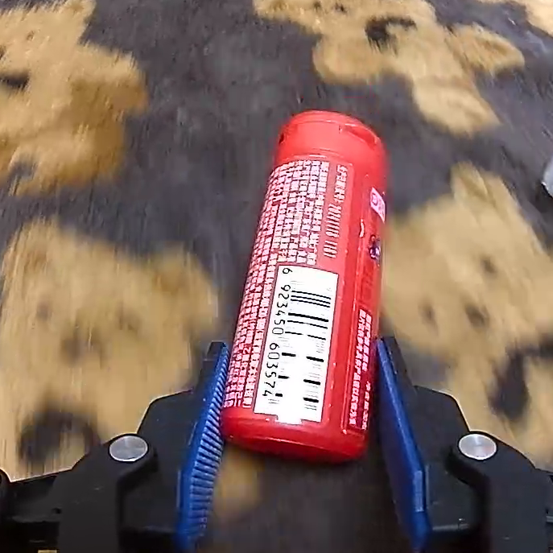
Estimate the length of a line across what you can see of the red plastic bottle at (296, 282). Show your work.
Actual size ≈ 3.1 cm
Edges: (247, 276), (379, 293)
Size in pixels = √((379 - 247)² + (293 - 276)²) = 133 px
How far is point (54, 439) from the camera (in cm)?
10.5
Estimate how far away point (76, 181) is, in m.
0.150
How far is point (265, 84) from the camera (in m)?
0.186
